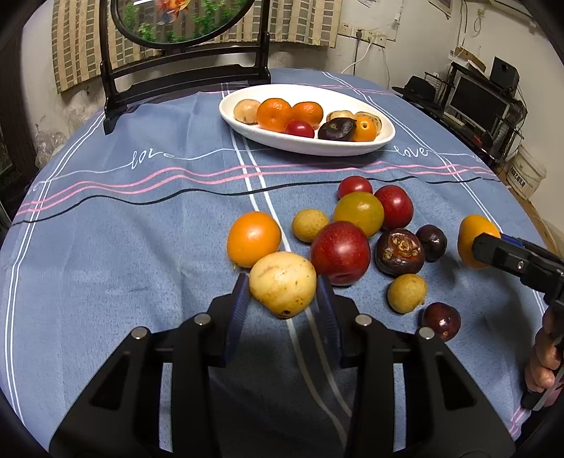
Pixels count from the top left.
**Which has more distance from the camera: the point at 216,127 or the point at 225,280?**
point at 216,127

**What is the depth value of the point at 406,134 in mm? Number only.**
319

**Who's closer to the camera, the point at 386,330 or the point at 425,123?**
point at 386,330

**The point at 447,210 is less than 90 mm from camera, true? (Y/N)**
N

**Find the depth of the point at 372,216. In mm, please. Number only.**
148

